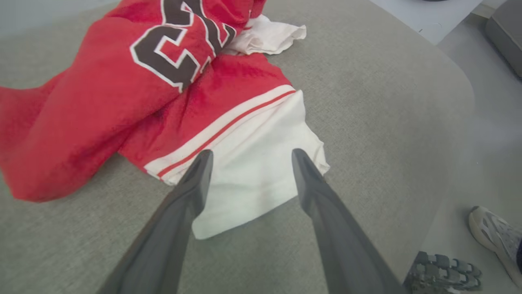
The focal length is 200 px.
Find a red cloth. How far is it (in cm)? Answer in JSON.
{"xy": [113, 106], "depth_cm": 12.5}
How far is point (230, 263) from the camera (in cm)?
14.3
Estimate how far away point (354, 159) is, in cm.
20.6
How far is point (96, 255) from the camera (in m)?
0.127
